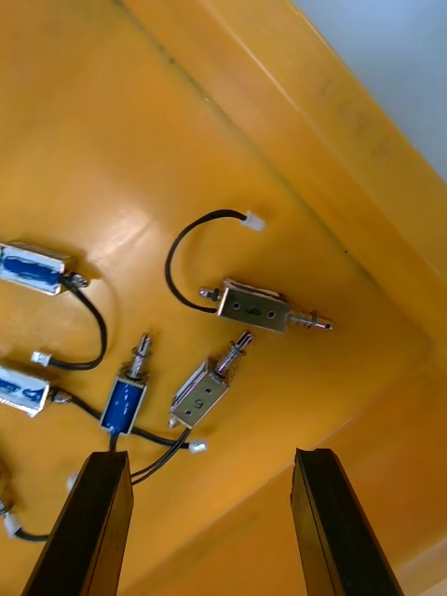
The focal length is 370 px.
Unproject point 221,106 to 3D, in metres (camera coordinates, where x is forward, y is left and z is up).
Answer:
(0.146, -0.003, 0.073)

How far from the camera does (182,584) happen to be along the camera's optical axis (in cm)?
18.8

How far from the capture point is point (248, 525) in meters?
0.18

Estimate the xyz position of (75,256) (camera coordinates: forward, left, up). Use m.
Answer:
(0.165, 0.063, 0.015)

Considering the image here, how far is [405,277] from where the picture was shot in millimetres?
122

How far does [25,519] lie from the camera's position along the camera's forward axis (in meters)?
0.20

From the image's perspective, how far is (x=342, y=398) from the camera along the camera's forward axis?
17.8 centimetres

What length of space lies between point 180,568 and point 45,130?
0.754 ft

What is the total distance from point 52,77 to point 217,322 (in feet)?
0.41

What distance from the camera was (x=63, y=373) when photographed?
18.0cm

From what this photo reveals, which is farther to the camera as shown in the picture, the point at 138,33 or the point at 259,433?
the point at 259,433

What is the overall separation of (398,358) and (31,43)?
20.9 centimetres

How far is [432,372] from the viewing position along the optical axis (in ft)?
0.55

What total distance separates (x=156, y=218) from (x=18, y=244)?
63 millimetres

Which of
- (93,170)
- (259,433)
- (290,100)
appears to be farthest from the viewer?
(259,433)

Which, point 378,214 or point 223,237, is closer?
point 378,214

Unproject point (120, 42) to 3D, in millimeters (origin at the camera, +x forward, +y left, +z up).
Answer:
(143, 37, 98)

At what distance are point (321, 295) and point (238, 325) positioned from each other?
40 millimetres

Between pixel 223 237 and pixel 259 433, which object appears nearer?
pixel 223 237

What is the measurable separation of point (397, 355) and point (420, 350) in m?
0.01

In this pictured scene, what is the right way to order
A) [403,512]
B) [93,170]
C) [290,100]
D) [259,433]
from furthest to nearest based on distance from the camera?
[259,433] > [93,170] > [403,512] > [290,100]

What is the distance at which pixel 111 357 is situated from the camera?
0.581ft

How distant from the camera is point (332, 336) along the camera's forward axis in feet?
0.56
